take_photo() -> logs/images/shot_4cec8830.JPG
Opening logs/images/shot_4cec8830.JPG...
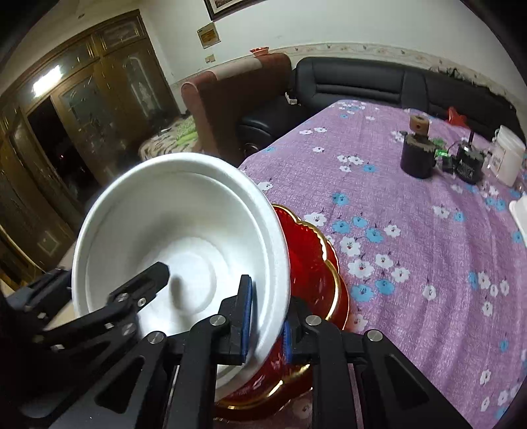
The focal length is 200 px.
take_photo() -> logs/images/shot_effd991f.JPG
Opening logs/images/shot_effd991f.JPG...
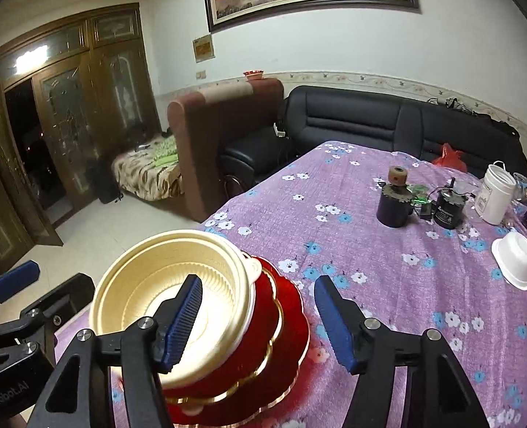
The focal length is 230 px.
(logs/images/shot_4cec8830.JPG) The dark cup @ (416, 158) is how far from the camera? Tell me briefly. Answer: That's 8.7 inches.
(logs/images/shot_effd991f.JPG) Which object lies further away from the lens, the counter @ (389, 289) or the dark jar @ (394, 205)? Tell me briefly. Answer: The dark jar sits farther back.
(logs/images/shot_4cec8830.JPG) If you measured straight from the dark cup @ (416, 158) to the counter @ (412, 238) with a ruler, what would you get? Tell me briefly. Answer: Straight line: 5.3 inches.
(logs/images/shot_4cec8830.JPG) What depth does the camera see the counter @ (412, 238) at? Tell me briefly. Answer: Around 7.2 inches.
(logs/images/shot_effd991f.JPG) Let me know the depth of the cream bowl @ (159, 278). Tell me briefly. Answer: I'd estimate 8.0 inches.
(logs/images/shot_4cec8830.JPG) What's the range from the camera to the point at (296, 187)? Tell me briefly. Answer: It's about 10.9 inches away.
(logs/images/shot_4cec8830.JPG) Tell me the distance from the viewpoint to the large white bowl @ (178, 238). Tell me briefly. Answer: That's 5.7 inches.
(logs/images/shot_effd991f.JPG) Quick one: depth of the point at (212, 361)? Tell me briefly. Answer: It's 4.3 inches away.
